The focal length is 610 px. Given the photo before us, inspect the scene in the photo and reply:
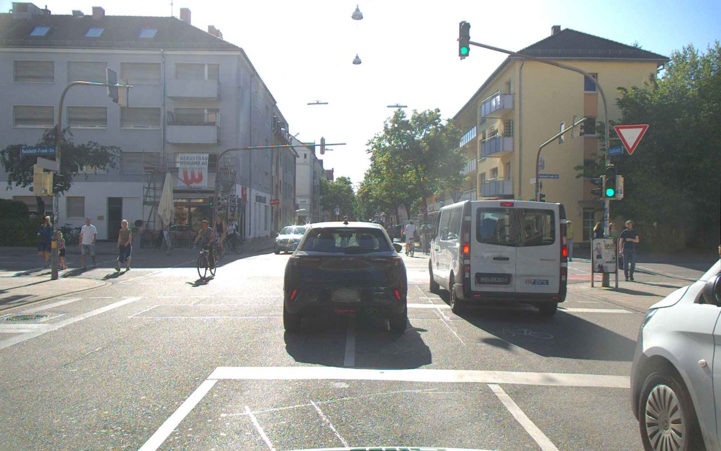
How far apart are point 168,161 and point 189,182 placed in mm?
3455

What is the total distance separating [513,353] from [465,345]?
67 centimetres

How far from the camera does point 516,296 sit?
32.7 feet

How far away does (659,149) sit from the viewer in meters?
32.9

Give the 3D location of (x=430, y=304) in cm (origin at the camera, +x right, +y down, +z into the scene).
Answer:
(124, 153, 1175)

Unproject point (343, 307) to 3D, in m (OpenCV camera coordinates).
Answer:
(-0.31, 1.09, 8.01)

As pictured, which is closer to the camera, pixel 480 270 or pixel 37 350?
pixel 37 350

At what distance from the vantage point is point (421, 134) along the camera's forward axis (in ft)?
175

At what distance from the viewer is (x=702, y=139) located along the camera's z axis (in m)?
31.8

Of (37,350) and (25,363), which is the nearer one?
(25,363)

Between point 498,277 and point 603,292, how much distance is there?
580 centimetres

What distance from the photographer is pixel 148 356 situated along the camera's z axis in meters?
7.05

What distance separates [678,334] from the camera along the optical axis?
3.81 metres

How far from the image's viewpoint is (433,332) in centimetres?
878

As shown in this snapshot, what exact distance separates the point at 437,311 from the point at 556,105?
1302 inches

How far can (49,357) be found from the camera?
699 centimetres

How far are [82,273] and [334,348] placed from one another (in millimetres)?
14585

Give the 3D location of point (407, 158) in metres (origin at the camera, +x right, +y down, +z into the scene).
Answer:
(3.16, -4.69, 46.84)

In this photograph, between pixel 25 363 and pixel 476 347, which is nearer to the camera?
pixel 25 363

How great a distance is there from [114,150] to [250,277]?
87.1 ft

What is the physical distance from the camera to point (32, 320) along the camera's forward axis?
33.0ft

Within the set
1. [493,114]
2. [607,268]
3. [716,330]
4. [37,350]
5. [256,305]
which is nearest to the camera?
[716,330]

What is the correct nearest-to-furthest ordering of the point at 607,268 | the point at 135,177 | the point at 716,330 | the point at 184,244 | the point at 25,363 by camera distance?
the point at 716,330 < the point at 25,363 < the point at 607,268 < the point at 184,244 < the point at 135,177
